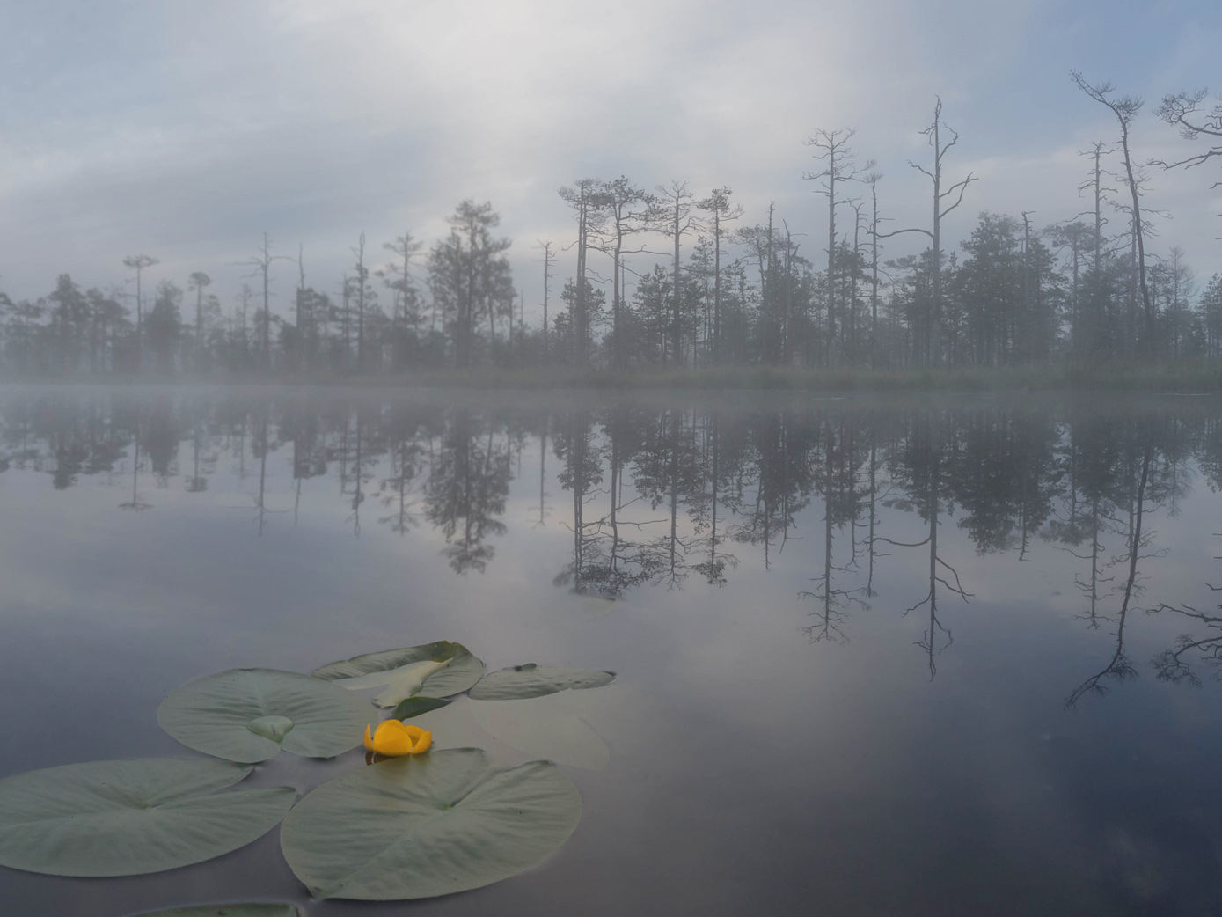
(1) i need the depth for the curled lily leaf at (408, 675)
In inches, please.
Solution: 33.8 inches
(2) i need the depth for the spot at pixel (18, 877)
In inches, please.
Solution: 24.4 inches
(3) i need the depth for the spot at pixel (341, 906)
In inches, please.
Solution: 23.8 inches
